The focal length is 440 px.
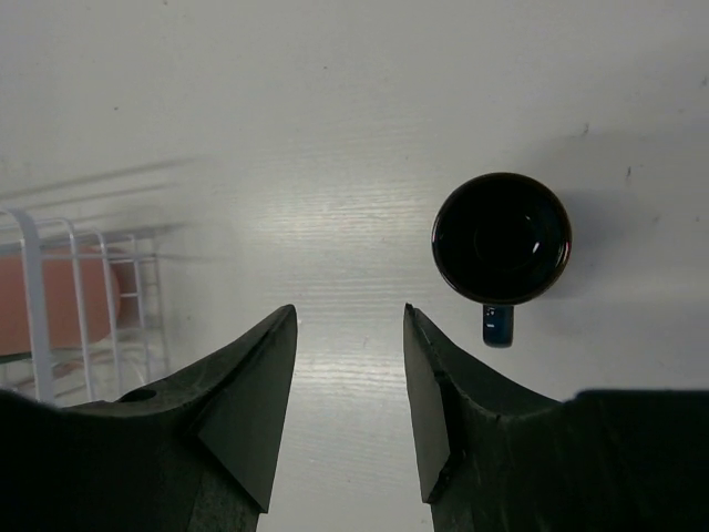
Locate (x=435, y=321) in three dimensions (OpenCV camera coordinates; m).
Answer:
(0.049, 0.040, 0.296)

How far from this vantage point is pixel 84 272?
346 millimetres

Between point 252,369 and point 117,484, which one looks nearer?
point 117,484

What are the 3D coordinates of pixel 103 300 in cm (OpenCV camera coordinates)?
(-21.8, 3.2, 36.2)

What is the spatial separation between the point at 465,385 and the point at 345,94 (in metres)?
0.272

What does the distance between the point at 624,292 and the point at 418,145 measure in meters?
0.157

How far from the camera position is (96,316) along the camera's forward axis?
14.03 inches

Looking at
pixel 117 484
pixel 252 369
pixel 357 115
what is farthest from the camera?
pixel 357 115

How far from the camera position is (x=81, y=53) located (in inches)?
15.75

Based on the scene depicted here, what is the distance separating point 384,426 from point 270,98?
26.0 centimetres

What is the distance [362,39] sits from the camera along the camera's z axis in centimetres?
30.3

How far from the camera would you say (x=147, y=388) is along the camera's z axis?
0.081 m

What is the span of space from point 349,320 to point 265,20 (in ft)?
0.776

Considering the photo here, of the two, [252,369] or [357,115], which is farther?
[357,115]

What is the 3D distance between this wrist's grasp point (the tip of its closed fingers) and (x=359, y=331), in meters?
0.171

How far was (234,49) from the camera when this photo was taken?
0.340 m

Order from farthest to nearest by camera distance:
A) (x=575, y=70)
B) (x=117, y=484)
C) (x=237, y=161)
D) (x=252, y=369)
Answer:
(x=237, y=161), (x=575, y=70), (x=252, y=369), (x=117, y=484)

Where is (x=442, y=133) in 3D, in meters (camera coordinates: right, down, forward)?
(0.052, -0.086, 0.287)

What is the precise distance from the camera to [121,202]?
1.289 ft

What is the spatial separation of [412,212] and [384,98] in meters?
0.081

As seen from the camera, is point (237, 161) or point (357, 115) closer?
point (357, 115)

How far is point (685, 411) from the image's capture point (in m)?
0.032

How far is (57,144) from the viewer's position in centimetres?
41.8

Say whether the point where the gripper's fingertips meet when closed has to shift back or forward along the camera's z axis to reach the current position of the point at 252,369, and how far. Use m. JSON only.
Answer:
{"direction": "back", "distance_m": 0.056}

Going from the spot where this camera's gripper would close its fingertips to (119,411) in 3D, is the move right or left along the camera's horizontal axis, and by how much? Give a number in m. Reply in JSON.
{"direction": "left", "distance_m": 0.030}

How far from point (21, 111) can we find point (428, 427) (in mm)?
530

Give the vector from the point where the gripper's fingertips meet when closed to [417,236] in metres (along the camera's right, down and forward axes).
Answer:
(0.042, -0.037, 0.148)
